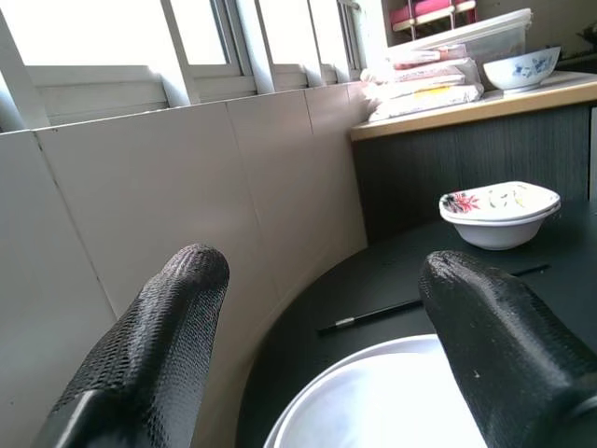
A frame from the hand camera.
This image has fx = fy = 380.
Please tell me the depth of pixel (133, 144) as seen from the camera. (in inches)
Approximately 11.5 inches.
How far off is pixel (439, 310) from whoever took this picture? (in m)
0.090 meters from the camera.
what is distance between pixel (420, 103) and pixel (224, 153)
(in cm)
Somewhere around 49.2 centimeters.
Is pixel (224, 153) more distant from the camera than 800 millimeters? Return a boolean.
false
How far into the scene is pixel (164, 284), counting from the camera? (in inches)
It's 3.0 inches away.
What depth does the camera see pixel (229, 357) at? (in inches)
Depth: 14.9 inches.
